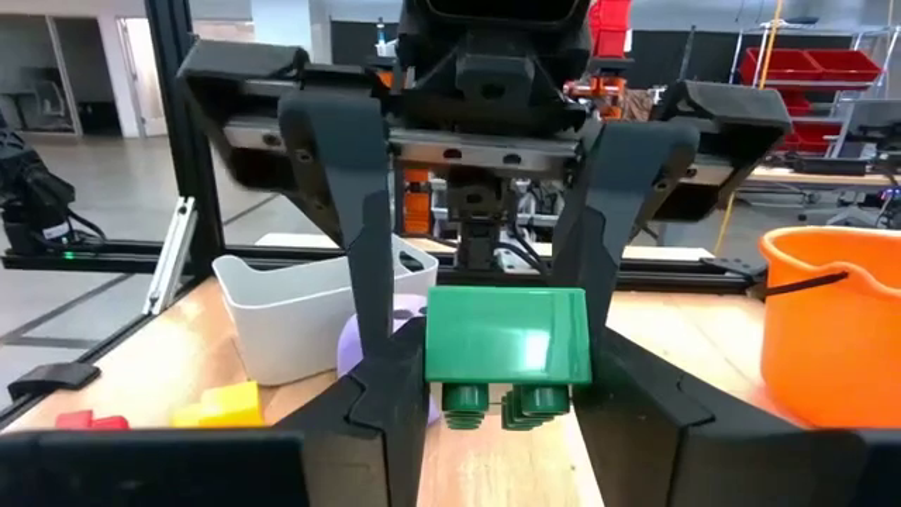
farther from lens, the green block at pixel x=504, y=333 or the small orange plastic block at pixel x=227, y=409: small orange plastic block
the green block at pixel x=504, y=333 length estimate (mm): 31
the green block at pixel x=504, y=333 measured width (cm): 1.8
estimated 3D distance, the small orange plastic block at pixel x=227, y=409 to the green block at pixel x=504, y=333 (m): 0.300
